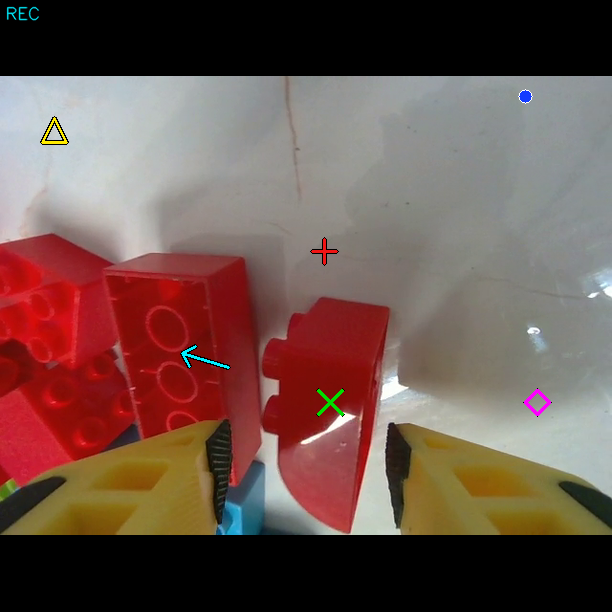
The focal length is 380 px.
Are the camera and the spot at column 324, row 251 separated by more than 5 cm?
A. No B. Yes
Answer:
B. Yes
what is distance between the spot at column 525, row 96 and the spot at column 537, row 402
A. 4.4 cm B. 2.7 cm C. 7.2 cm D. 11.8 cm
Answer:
C. 7.2 cm
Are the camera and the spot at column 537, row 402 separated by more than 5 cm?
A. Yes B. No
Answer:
A. Yes
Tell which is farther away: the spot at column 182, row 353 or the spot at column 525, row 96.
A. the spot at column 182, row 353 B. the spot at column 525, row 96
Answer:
A. the spot at column 182, row 353
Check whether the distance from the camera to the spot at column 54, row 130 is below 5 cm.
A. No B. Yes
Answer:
A. No
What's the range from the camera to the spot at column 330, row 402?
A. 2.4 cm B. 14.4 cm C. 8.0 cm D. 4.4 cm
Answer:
C. 8.0 cm
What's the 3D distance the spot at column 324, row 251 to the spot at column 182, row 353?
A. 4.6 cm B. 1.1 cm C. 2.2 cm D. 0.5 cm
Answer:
A. 4.6 cm
